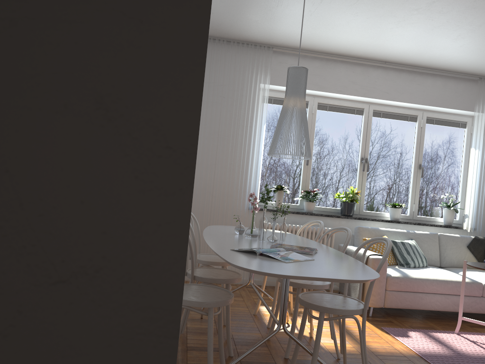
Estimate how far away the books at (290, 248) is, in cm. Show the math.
Edges: (270, 246), (317, 252)
Real size ~ 29.9 cm
Size in the image = sqrt((317 - 270)**2 + (252 - 246)**2) = 47 px
Focal length ~ 420 px
Distance = focal length * real size / size in the image = 420 * 29.9 / 47 = 267.2 cm
